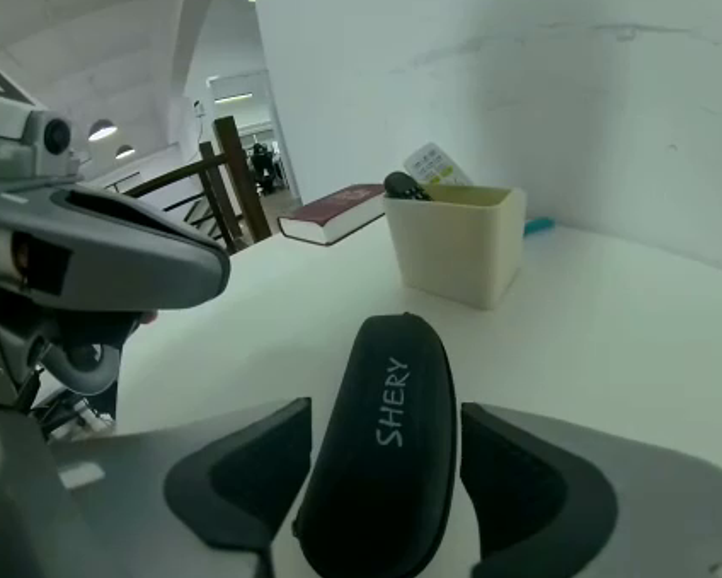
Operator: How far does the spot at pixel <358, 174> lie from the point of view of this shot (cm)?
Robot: 63.3cm
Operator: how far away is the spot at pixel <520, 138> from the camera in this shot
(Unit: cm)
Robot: 30.7cm
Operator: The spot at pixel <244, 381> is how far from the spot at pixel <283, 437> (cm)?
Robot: 15.0cm
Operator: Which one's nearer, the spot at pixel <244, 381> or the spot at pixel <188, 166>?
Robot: the spot at pixel <244, 381>
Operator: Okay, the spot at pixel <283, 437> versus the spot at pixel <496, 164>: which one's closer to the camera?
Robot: the spot at pixel <283, 437>
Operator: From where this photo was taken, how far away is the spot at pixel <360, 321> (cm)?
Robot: 25.2cm
